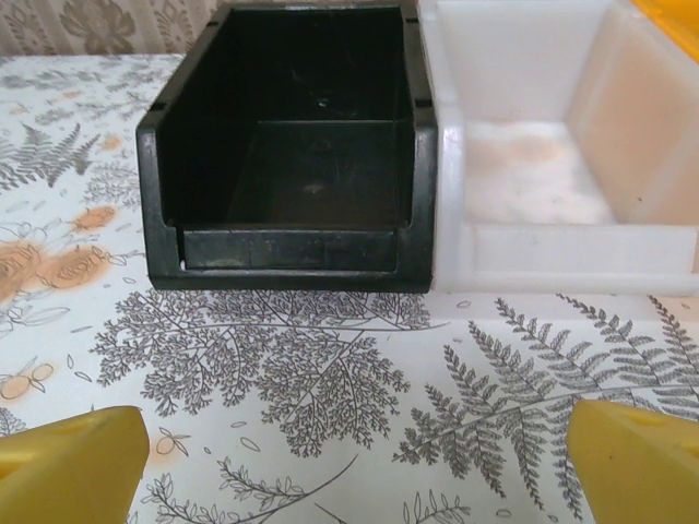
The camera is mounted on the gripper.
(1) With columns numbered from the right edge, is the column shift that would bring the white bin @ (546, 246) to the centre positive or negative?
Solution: positive
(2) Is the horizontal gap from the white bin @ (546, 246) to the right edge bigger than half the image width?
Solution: no
